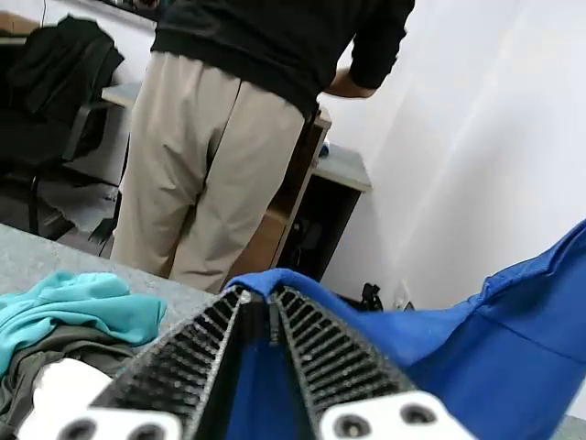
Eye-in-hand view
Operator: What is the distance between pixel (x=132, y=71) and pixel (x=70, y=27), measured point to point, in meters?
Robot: ~0.26m
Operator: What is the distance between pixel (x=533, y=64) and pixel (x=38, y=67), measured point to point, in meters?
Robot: ~1.67m
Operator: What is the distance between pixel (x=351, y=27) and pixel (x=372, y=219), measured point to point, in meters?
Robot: ~1.00m
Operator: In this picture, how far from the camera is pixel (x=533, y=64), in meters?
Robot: ~1.11m
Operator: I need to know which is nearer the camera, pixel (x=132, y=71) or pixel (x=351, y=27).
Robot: pixel (x=351, y=27)
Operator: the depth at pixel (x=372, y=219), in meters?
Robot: ~1.68m
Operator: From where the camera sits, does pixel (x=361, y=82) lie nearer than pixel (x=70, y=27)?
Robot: yes
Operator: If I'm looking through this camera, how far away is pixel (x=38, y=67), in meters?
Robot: ~1.59m
